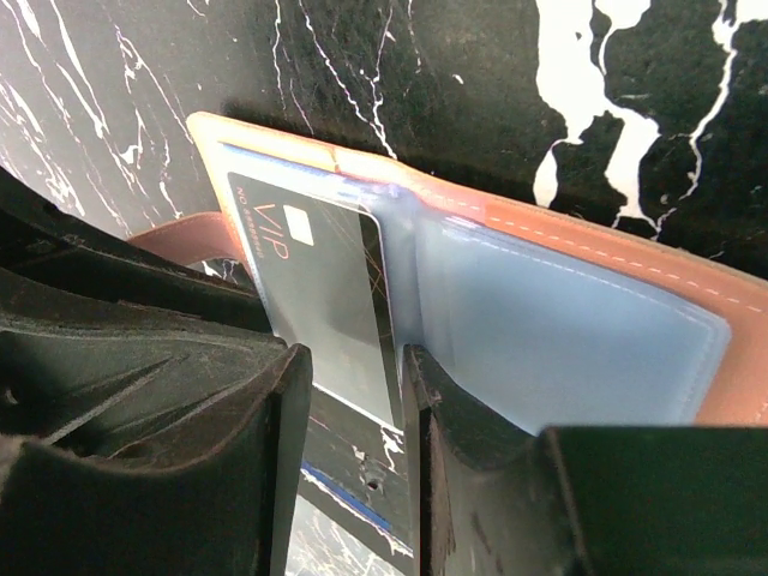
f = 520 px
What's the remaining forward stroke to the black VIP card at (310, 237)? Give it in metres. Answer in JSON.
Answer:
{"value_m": 0.02}
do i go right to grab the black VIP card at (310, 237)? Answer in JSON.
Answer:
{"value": false}
